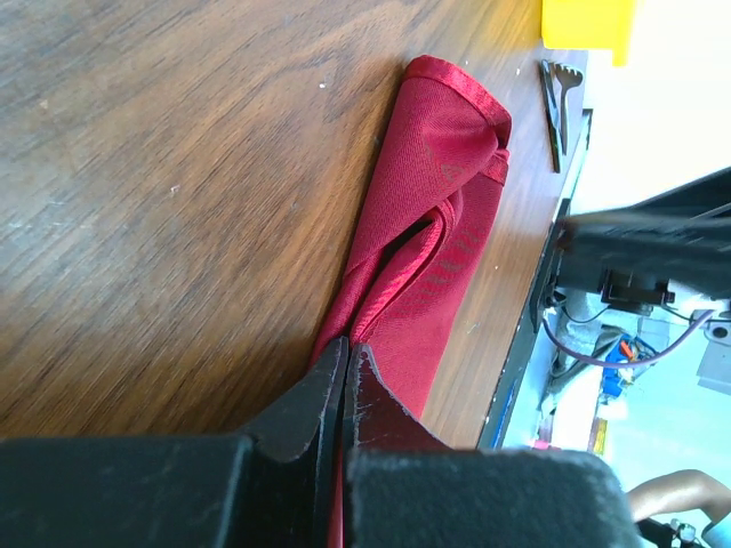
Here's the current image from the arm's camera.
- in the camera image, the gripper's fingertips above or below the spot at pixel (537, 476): above
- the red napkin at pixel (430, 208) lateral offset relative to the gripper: 2.8 centimeters right
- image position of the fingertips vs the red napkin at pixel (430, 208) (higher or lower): lower
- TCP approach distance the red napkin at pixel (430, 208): 3.9 centimeters
